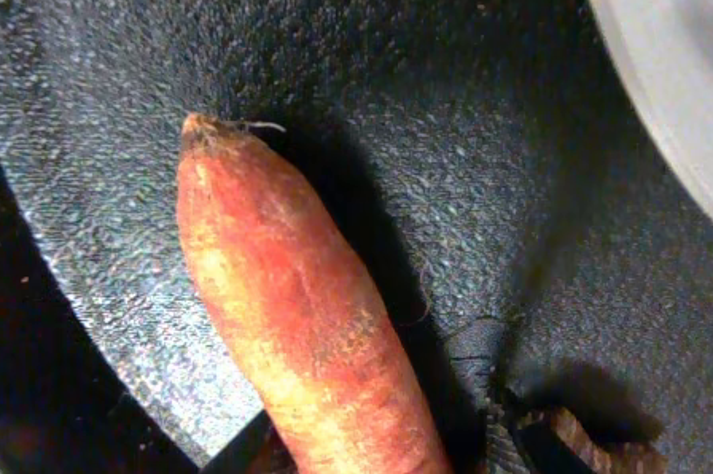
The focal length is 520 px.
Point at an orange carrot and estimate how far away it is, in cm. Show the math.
Position in the image: (287, 288)
Opposite edges: (236, 362), (376, 292)
Size in the image = sqrt((376 - 236)**2 + (362 - 292)**2) = 157 px
Real size ~ 2.2 cm
Distance from the camera = focal length * real size / size in the image = 520 * 2.2 / 157 = 7.3 cm
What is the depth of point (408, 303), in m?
0.089
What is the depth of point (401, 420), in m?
0.080
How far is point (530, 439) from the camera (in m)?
0.072
